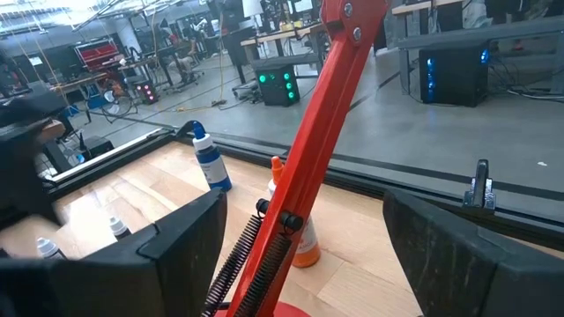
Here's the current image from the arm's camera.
Measured against the claw, the cap at (118,227) lies left.
Measured from the fingertips, the bottle at (208,155) is 0.343 meters away.
The estimated depth of the cap at (118,227) from the camera is 0.384 meters.
To line up on the cap at (118,227), the camera view shows the gripper should go down.
